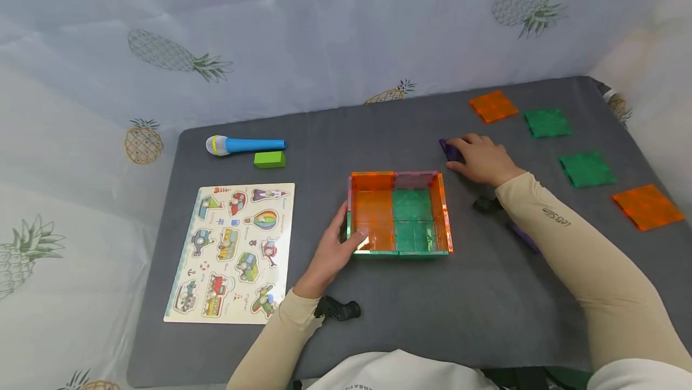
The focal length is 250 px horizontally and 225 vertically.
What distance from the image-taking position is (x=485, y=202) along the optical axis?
0.452m

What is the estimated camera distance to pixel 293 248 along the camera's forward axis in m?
0.488

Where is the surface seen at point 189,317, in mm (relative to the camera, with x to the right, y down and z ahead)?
(-285, 248, 452)

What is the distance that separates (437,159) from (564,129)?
0.268 metres

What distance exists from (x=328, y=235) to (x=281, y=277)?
0.491ft

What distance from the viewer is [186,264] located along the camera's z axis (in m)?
0.496

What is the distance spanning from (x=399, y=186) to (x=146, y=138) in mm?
637

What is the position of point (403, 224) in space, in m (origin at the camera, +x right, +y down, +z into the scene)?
(0.110, 0.063, 0.482)

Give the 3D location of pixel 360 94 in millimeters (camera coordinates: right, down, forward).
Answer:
(33, -264, 592)

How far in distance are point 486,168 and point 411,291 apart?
0.266m

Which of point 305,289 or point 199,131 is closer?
point 305,289

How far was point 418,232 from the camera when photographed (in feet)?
1.544

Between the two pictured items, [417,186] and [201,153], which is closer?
[417,186]

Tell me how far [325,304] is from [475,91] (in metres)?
0.611

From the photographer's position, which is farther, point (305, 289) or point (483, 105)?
point (483, 105)

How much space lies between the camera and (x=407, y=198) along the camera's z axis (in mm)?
505

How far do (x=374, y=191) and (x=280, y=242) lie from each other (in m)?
0.219

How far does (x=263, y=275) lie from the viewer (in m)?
0.470

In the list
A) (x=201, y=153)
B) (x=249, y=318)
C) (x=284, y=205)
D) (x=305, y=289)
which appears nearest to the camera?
(x=305, y=289)

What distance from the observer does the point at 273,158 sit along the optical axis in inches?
21.14

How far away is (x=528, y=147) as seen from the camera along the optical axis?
0.513 meters

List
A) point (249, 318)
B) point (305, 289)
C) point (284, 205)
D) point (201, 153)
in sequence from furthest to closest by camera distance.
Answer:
point (201, 153) → point (284, 205) → point (249, 318) → point (305, 289)

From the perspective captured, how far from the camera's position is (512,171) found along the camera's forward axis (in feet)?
1.300
